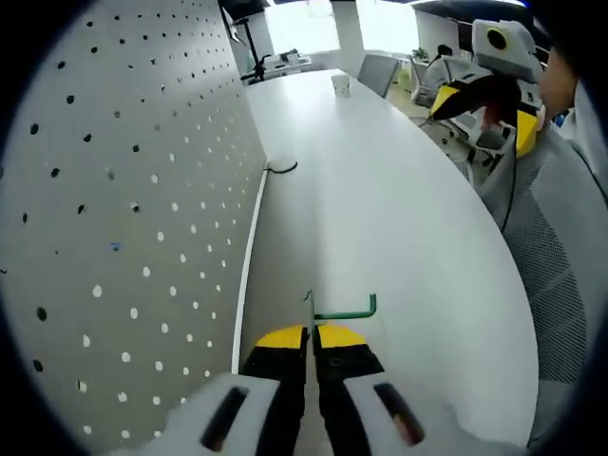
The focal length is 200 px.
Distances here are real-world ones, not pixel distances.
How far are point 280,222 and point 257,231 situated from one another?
3.3cm

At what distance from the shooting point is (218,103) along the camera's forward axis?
17.7 centimetres

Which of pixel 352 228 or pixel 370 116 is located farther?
pixel 370 116

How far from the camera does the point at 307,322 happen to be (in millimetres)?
180

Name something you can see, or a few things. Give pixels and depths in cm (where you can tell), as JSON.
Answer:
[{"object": "upright white pegboard", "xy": [123, 218]}, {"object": "white tabletop", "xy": [399, 228], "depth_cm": 22.8}, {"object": "green hook", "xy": [346, 314]}]

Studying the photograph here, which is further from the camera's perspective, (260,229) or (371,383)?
(260,229)

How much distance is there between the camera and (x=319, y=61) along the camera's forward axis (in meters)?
3.742

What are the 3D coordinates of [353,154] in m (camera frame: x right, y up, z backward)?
(0.086, 0.142, -0.343)

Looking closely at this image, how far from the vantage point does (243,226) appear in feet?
0.773

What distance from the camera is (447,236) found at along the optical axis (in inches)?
8.14

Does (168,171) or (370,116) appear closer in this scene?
(168,171)

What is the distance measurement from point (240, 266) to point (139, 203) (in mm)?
144

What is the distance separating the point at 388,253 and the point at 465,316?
0.117m

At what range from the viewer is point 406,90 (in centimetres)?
314.9

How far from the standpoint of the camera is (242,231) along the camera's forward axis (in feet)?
0.761

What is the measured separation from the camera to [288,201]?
291 mm

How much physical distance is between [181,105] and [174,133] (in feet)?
0.096

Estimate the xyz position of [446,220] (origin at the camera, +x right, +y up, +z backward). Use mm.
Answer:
(186, 15, -220)
